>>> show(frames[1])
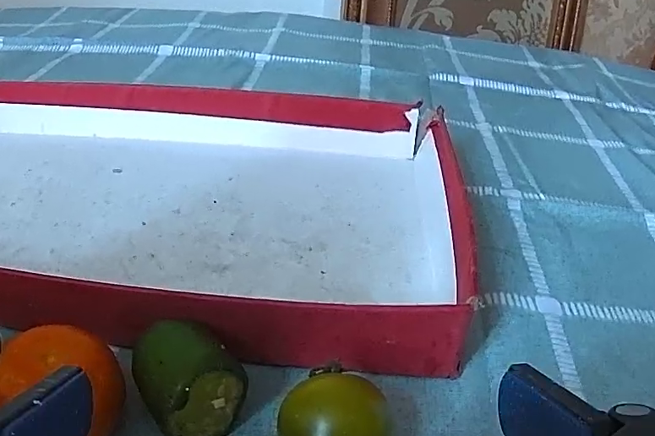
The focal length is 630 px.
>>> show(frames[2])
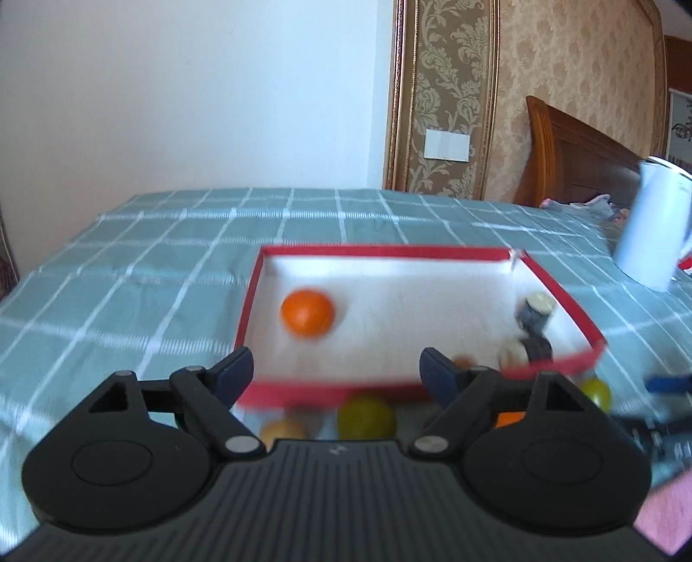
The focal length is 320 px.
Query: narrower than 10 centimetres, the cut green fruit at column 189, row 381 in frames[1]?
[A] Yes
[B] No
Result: [A]
